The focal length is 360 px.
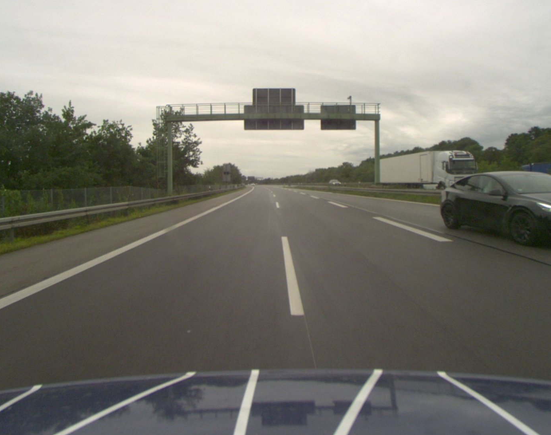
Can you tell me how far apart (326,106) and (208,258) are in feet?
88.6

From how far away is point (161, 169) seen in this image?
1273 inches

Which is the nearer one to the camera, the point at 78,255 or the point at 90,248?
the point at 78,255

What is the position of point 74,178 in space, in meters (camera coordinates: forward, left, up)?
(22.73, 13.06, 2.56)

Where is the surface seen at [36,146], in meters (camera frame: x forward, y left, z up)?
(23.07, 15.97, 4.69)

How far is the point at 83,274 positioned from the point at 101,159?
85.2 feet

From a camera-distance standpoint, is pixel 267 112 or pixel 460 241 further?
pixel 267 112

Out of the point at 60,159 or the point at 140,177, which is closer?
the point at 60,159

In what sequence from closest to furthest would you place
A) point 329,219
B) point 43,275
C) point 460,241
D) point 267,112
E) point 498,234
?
point 43,275, point 460,241, point 498,234, point 329,219, point 267,112

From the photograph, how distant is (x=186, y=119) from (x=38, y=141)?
12124 mm

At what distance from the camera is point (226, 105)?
1266 inches

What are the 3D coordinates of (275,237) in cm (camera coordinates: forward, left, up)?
(1084, 4, -55)

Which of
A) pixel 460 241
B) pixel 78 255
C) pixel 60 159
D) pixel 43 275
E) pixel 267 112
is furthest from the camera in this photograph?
pixel 267 112

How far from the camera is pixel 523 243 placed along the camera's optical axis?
29.8 ft

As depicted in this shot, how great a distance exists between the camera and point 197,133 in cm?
4589

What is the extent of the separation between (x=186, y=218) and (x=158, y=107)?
17.9 meters

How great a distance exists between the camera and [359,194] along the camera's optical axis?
34.1m

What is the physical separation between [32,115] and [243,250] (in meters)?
23.7

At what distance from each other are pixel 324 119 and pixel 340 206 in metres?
14.3

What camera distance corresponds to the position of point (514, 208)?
932cm

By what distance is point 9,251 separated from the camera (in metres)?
9.03

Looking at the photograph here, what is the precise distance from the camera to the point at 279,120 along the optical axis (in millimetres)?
32904

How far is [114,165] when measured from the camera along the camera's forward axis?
30852 mm
